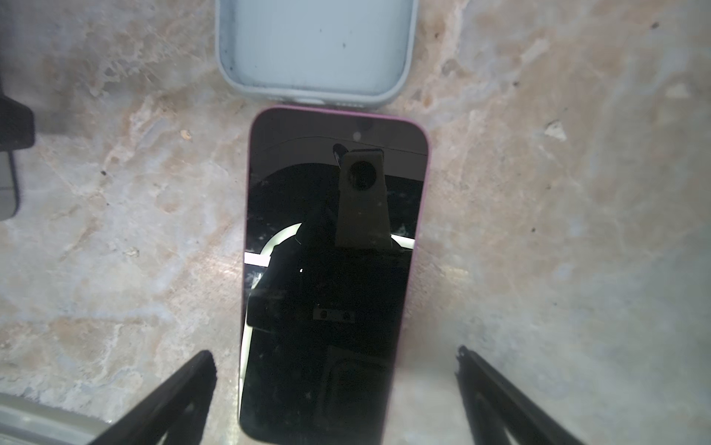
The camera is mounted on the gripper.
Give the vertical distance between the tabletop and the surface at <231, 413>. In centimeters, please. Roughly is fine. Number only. 0
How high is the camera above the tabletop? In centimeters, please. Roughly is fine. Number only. 11
